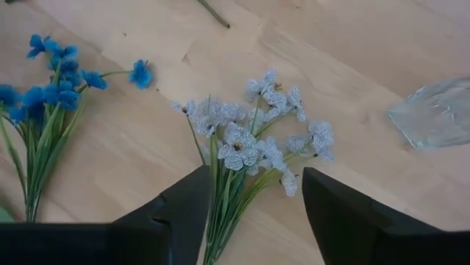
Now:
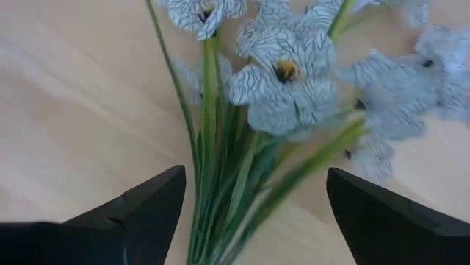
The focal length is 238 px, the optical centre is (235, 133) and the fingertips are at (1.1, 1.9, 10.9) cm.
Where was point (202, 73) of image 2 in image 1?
[209, 148]
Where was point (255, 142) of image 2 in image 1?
[230, 175]
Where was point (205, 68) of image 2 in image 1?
[211, 146]
